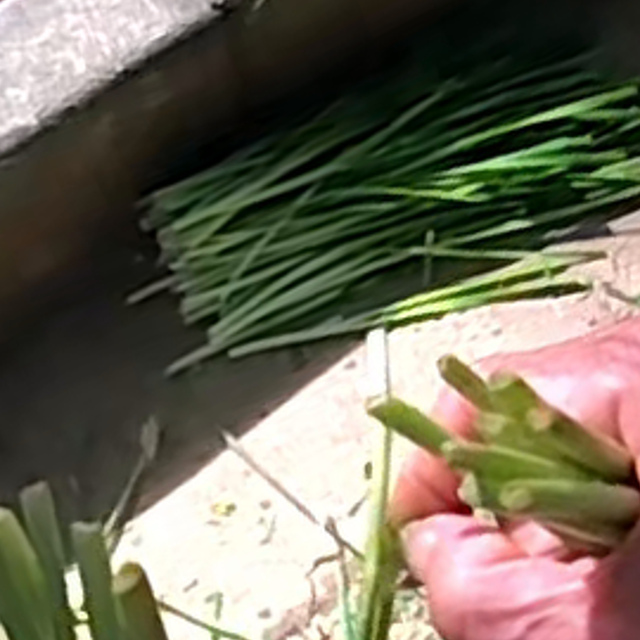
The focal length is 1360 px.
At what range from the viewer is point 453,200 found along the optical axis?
802 millimetres

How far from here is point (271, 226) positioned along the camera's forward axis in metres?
0.79

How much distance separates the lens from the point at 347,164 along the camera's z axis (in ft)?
2.59

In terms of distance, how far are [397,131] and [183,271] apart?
0.16 meters

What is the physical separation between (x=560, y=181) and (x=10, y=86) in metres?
0.33

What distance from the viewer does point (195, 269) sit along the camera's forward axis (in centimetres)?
78.4

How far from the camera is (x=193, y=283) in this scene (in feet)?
2.58

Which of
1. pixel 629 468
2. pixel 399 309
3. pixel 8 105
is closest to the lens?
pixel 629 468

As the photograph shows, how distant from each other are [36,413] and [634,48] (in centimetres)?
44.5

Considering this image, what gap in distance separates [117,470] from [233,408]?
0.239 feet

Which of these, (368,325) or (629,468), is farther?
(368,325)

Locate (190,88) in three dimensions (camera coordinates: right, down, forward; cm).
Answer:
(-7.2, -12.9, 76.3)

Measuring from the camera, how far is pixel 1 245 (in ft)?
2.44

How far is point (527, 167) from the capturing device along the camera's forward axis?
2.671 ft

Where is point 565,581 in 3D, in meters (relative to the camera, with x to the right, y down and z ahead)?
(0.041, 0.044, 0.225)

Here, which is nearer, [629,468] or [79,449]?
[629,468]

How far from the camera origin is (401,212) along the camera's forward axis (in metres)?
0.80

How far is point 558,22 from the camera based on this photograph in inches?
34.87

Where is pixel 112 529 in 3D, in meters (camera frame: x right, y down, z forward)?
(-0.112, 0.114, 0.747)

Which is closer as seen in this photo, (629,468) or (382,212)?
(629,468)

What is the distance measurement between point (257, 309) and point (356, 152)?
0.11m

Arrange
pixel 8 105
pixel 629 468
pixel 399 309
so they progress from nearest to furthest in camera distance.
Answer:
pixel 629 468, pixel 8 105, pixel 399 309

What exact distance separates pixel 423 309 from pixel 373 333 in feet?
0.11
